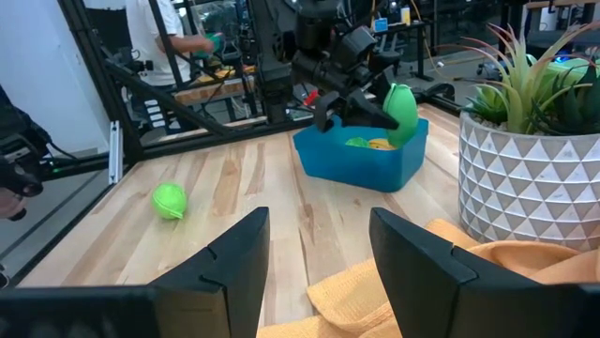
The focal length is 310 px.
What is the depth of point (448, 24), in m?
4.410
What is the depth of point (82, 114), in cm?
357.2
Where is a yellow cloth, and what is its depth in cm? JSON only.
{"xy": [349, 299], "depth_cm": 26.8}
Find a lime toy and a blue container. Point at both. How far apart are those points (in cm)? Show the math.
Lime toy: pixel (170, 200), depth ~ 45.7 cm
Blue container: pixel (369, 168), depth ~ 41.9 cm
Gap in the image plane ~ 29.5 cm
Depth gap = 45.7 - 41.9 = 3.8 cm
Total distance = sqrt(gap in the image plane**2 + depth gap**2) = sqrt(29.5**2 + 3.8**2) = 29.7 cm
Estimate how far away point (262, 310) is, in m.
0.284
